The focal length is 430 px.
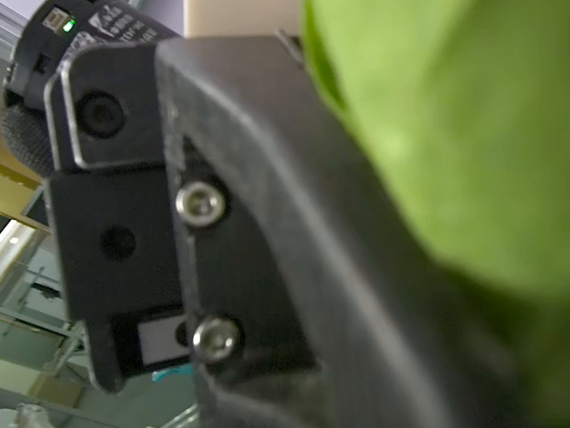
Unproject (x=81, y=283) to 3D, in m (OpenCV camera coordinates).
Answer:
(-0.038, 0.012, 0.094)

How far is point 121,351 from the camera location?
0.337 feet

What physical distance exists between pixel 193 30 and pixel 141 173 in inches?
1.28

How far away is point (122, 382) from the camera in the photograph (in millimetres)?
104

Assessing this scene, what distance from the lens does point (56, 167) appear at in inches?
3.67

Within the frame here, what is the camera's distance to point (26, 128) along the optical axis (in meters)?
0.16

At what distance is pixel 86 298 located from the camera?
0.310 feet

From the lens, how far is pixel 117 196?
0.295 ft

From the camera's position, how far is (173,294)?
0.10m

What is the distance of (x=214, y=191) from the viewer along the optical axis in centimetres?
7.0

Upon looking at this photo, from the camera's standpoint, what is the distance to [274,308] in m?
0.07

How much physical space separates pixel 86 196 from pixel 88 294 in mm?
18

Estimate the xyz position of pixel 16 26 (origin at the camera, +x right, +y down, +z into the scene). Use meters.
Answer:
(-0.337, -0.229, 0.610)

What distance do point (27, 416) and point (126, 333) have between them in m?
0.96

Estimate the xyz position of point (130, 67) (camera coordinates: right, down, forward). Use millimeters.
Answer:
(-26, -24, 80)
